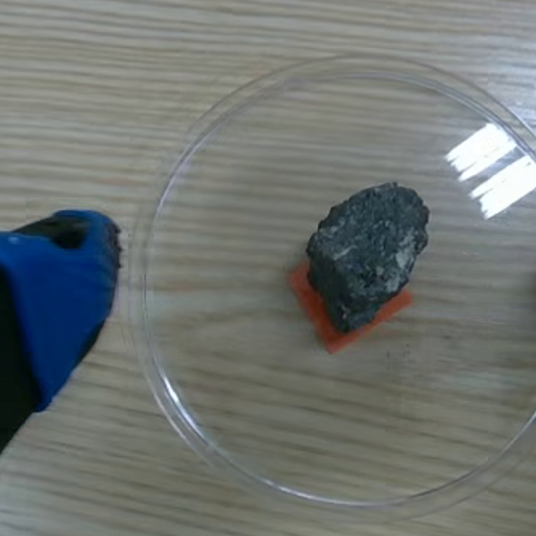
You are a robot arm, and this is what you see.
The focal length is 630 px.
**Sliding the mineral straight sideways out of the frame, which way is the shorter trip, right or left?**
right

**After a pan to centre the mineral that stops halfway, on which side of centre does the mineral remain, right or left?**
right

